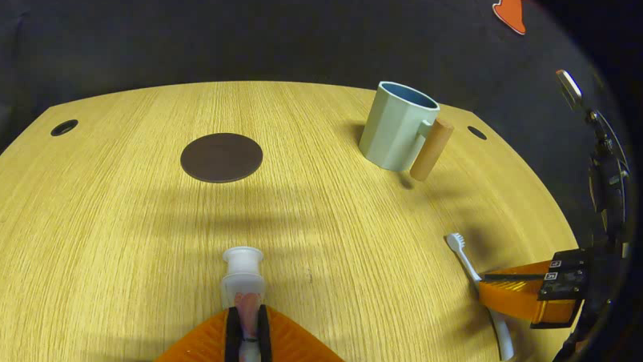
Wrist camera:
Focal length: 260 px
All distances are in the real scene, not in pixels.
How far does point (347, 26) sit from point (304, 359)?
21.5 in

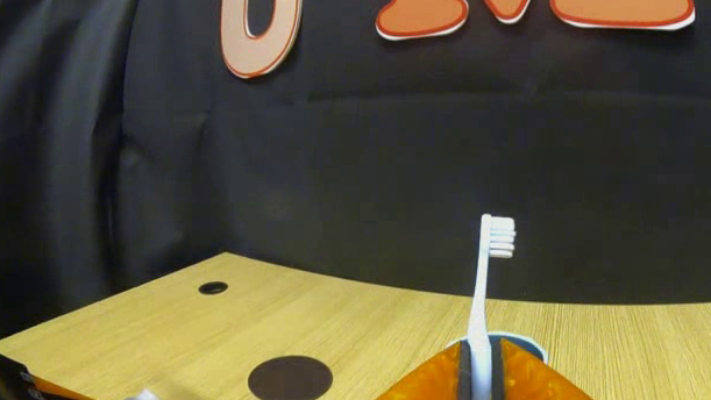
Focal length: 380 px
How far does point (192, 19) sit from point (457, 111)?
27.1 in

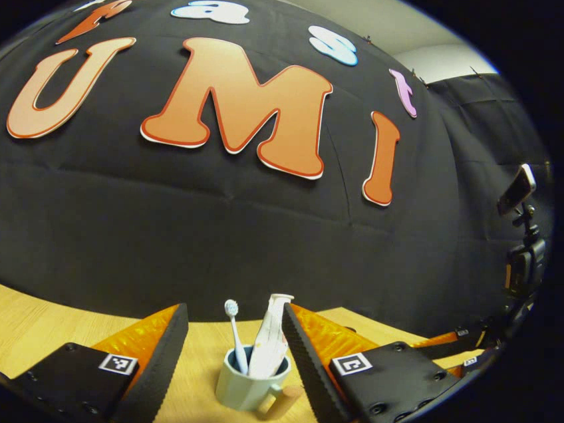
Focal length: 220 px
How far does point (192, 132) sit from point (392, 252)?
30.4 in

